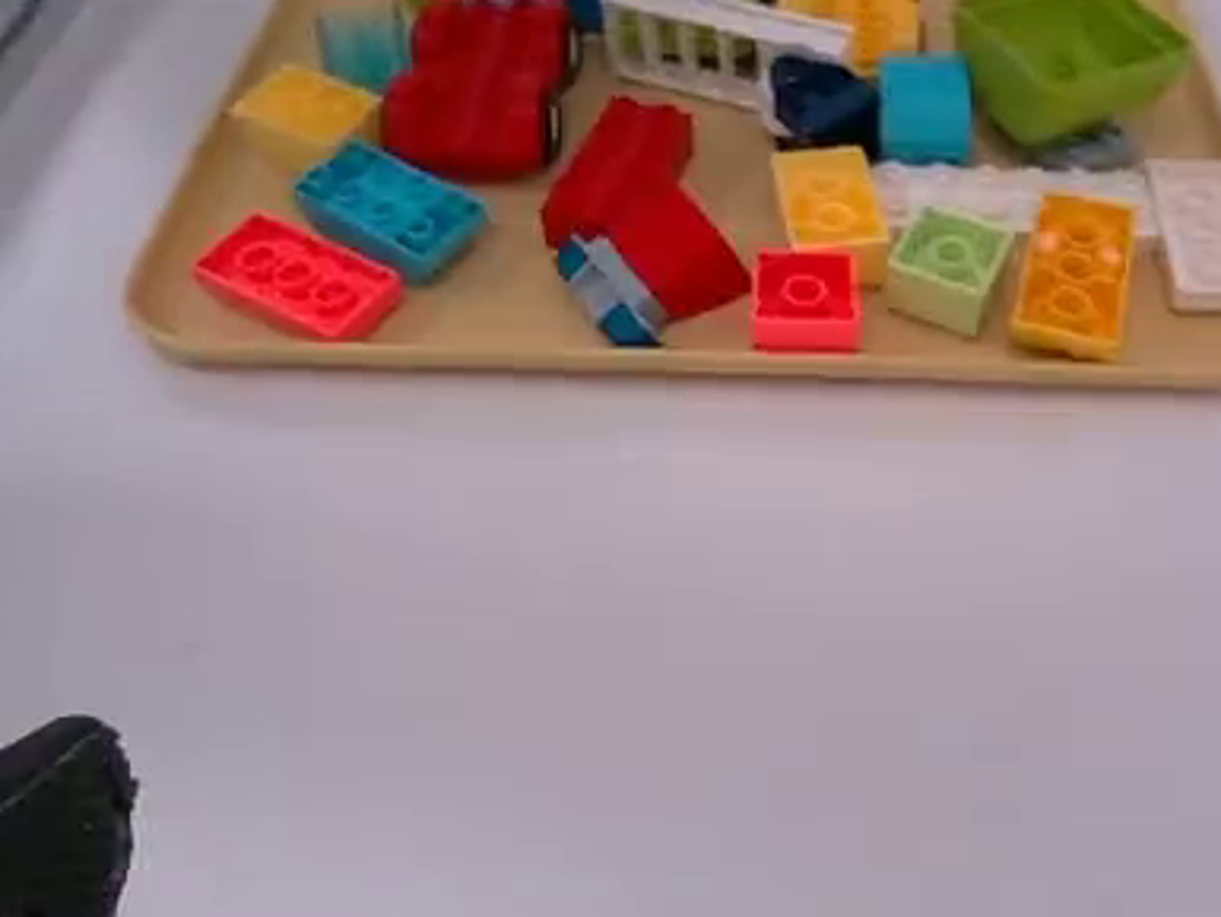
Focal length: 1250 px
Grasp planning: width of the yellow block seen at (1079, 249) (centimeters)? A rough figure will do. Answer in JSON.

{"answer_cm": 3}

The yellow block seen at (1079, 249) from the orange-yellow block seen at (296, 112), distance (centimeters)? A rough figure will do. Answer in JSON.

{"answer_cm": 28}

